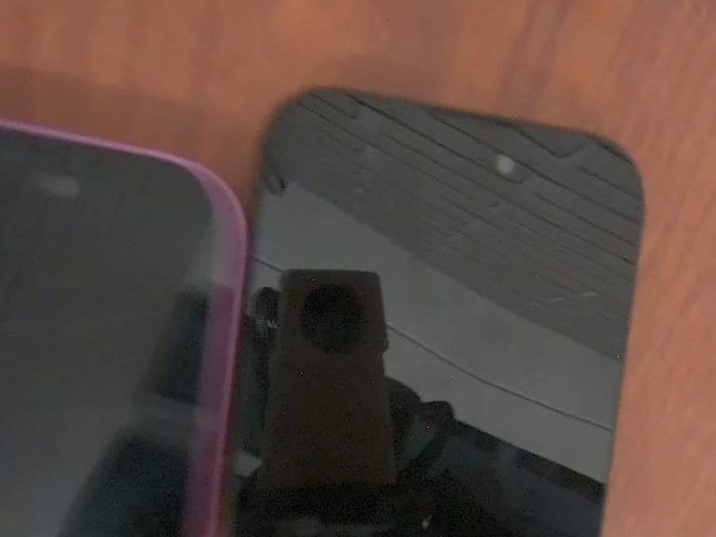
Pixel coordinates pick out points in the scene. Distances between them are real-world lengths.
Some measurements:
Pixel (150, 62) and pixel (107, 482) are 7.7 cm apart.
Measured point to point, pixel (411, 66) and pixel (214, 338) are 6.7 cm apart.
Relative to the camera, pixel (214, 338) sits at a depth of 10.7 cm.
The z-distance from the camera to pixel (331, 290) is 10.9 cm.
